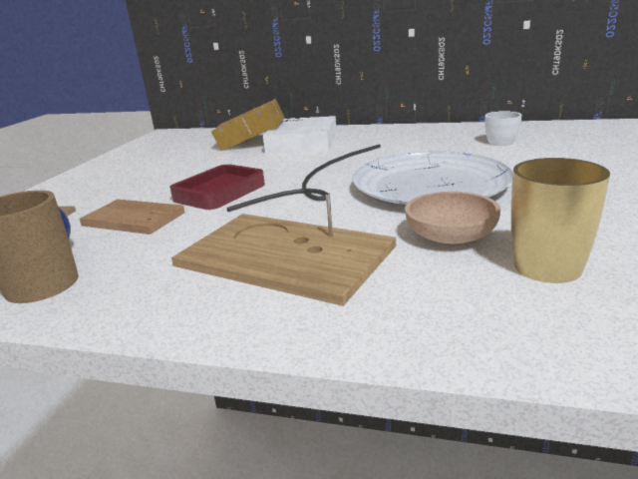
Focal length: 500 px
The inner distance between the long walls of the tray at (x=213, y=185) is 6.3 centimetres.
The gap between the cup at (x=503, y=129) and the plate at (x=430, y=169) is 9.1 centimetres.
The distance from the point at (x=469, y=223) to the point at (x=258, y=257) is 20.0 centimetres.
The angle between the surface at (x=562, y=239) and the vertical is 5 deg.
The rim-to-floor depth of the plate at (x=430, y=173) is 1.4 centimetres.
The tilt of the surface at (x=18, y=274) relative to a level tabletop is 88 deg.
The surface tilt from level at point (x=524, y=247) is 83 deg.
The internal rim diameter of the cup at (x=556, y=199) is 5.8 centimetres.
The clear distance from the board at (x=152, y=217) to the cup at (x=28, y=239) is 8.2 centimetres.
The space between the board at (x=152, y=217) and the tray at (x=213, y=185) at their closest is 1.7 centimetres.
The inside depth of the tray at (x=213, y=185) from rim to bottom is 1.1 centimetres.
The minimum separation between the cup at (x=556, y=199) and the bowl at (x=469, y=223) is 2.1 centimetres.
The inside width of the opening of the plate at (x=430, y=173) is 17.8 centimetres.
